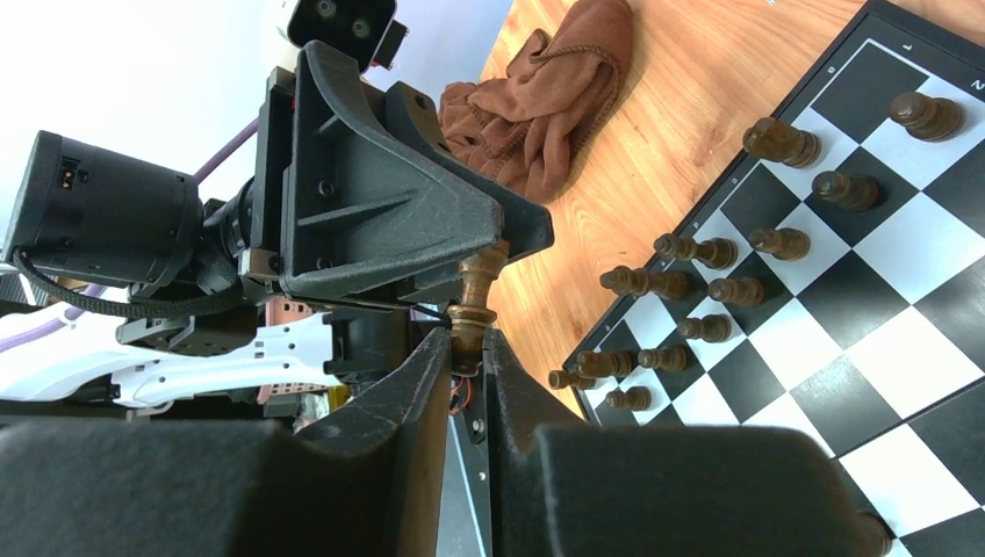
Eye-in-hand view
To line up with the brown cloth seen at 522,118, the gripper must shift right.
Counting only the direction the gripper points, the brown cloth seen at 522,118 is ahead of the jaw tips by 0.297 m.
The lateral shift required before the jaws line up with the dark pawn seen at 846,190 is 0.149 m right.
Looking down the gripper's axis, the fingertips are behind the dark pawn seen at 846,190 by 0.073 m.
